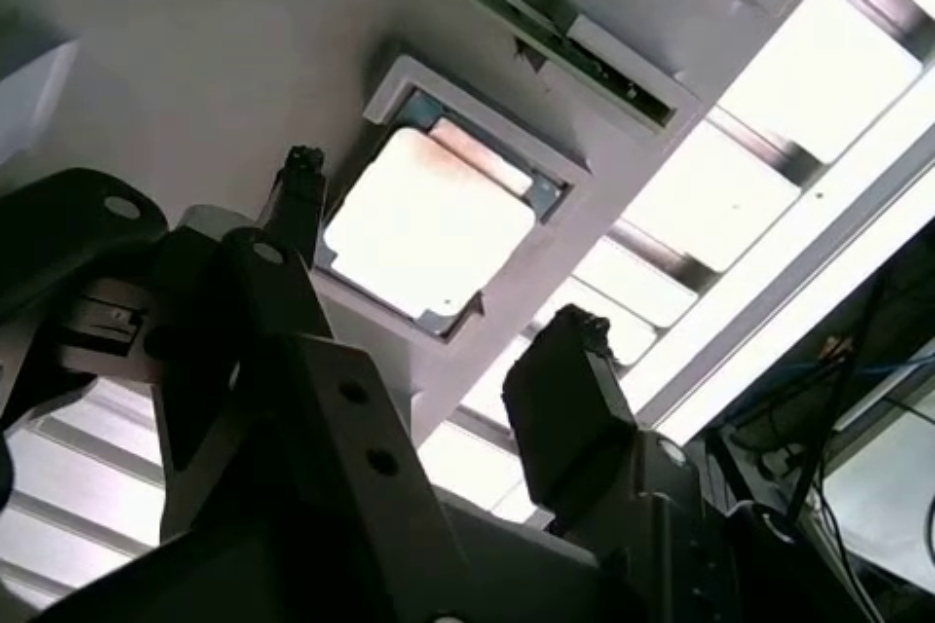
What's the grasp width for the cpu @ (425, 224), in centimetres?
I'd estimate 4 cm.
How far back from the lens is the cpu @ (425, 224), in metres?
Close to 0.19 m.
